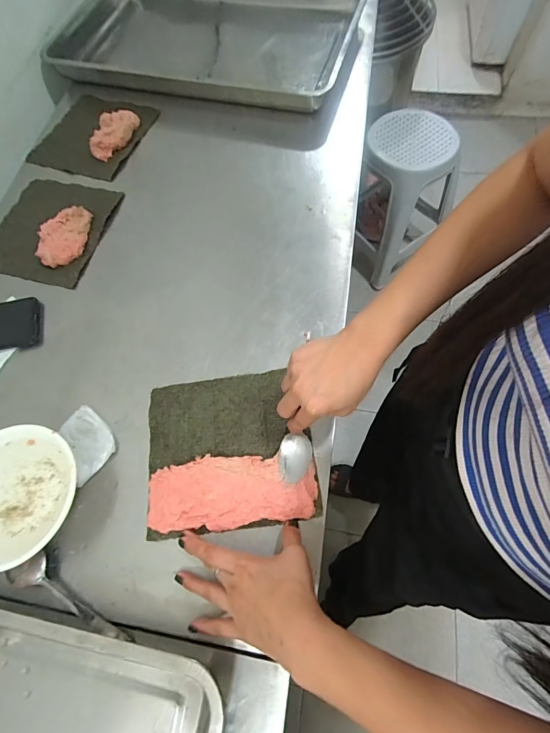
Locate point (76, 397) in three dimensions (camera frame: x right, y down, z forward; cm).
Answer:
(-25.7, 4.1, 47.0)

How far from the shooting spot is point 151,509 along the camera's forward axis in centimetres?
40.6

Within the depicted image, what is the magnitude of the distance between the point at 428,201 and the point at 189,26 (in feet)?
2.986

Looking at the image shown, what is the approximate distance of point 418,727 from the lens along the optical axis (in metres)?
0.231

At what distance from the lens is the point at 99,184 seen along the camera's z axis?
62.2 cm

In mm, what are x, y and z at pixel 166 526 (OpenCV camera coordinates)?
(-119, 175, 397)

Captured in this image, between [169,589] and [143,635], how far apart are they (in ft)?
0.153

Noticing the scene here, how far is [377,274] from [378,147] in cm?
44.3

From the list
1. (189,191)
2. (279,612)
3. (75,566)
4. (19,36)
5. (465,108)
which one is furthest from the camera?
(465,108)

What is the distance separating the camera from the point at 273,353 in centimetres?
48.1

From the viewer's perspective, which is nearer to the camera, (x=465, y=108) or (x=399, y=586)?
(x=399, y=586)

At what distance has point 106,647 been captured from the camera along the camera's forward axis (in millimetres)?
324

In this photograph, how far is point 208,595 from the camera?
1.169 ft

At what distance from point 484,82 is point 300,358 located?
2.141 m

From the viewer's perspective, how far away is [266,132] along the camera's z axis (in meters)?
0.659

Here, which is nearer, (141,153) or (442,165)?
(141,153)

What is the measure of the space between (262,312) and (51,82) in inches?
27.66

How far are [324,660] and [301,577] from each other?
0.061 m

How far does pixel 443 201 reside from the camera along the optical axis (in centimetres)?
130.6

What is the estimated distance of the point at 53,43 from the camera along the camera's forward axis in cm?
76.5

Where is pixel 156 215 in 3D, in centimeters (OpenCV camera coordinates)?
(-19.5, -24.8, 59.4)

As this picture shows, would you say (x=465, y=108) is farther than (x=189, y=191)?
Yes

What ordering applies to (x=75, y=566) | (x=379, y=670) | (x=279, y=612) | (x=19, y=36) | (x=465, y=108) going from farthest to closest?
1. (x=465, y=108)
2. (x=19, y=36)
3. (x=75, y=566)
4. (x=279, y=612)
5. (x=379, y=670)
